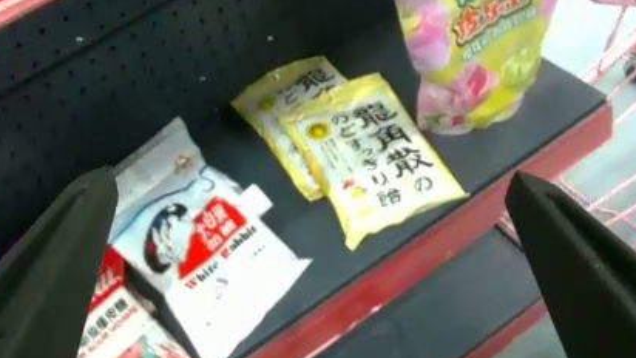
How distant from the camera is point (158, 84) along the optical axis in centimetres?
55.4

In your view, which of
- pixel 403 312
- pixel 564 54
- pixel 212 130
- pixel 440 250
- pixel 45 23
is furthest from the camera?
pixel 564 54

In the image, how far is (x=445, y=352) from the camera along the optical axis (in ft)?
2.657

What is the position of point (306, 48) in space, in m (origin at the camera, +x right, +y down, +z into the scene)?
(-0.016, -0.162, 0.646)

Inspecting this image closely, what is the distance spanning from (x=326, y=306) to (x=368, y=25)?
1.263 ft

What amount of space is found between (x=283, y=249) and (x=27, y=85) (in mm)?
294

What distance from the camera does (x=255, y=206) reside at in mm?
506

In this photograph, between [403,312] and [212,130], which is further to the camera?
[403,312]

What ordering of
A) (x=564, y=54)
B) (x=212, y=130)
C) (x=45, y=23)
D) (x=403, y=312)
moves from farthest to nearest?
(x=564, y=54), (x=403, y=312), (x=212, y=130), (x=45, y=23)

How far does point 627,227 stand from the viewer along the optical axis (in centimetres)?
99.7

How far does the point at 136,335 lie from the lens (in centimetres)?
43.6

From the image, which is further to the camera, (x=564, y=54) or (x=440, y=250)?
(x=564, y=54)

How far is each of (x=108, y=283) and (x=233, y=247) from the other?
12.0cm

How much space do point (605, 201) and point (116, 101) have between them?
3.074 feet

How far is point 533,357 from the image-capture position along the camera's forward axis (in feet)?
2.932

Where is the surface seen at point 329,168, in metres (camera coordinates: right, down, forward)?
(0.011, -0.009, 0.523)

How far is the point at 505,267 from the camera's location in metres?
0.872

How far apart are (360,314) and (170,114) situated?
12.28 inches

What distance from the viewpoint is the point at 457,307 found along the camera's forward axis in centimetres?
84.5

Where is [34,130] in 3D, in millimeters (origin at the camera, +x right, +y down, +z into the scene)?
(-291, -50, 499)

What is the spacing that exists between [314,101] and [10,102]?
31.6 centimetres

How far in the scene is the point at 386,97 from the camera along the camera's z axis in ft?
1.900
